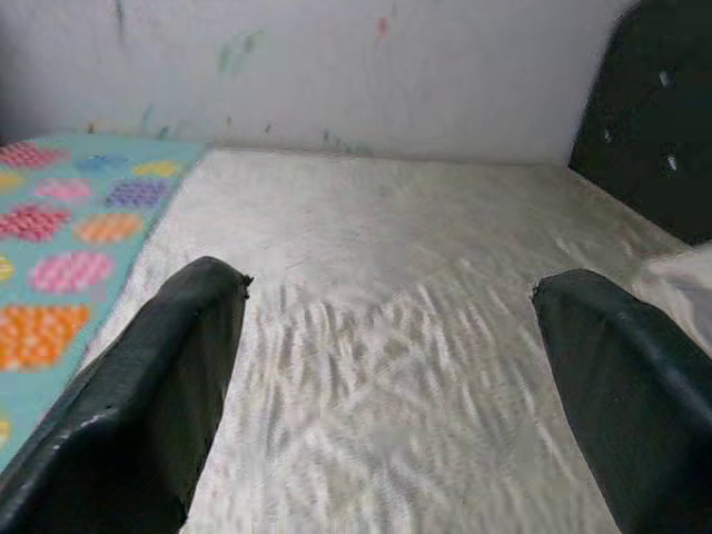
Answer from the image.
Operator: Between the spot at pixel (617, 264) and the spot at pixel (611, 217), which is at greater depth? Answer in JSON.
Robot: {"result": "spot at pixel (611, 217)"}
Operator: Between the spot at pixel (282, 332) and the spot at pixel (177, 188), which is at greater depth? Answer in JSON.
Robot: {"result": "spot at pixel (177, 188)"}
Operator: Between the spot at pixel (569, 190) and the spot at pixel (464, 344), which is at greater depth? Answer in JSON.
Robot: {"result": "spot at pixel (569, 190)"}
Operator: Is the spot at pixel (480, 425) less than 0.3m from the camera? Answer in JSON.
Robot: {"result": false}
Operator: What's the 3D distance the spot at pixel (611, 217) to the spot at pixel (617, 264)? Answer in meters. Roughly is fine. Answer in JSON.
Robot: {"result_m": 0.27}
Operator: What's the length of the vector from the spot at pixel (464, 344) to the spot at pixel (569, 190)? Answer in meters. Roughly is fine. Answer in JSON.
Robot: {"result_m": 0.87}
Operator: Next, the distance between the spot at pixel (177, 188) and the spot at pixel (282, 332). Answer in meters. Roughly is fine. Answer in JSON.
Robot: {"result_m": 0.58}
